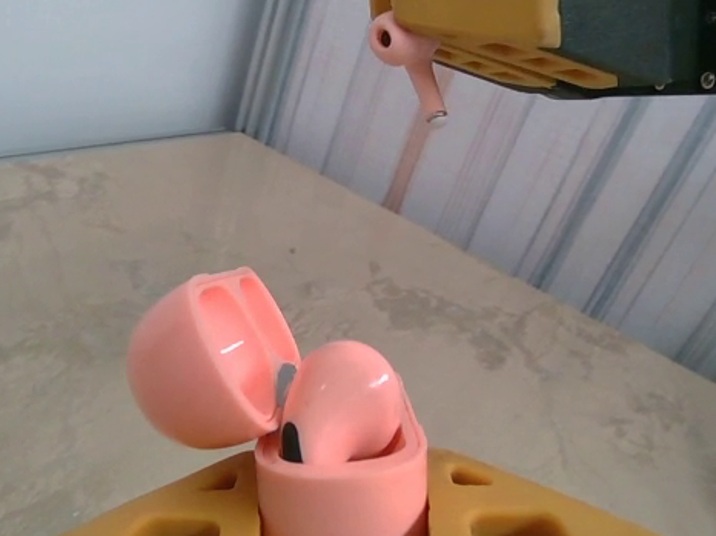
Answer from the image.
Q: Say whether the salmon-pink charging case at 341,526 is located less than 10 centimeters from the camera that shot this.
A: yes
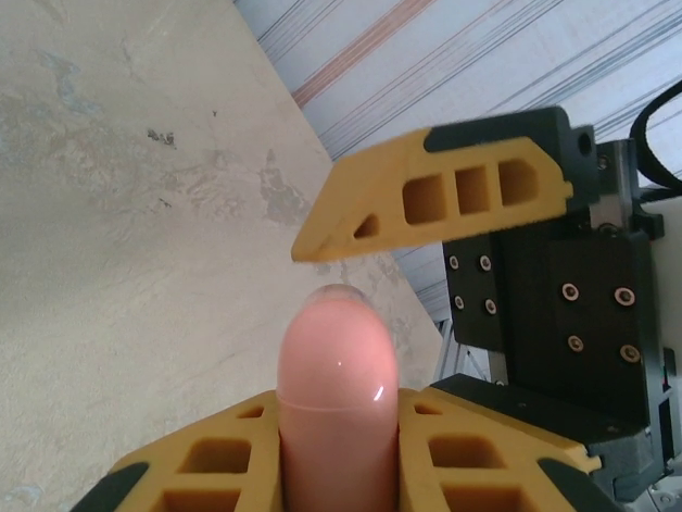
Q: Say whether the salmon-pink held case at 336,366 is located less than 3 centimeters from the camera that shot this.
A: no
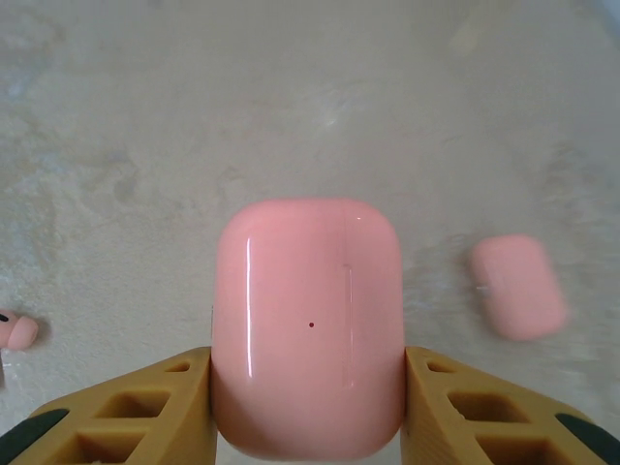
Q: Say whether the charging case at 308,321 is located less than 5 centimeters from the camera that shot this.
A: no
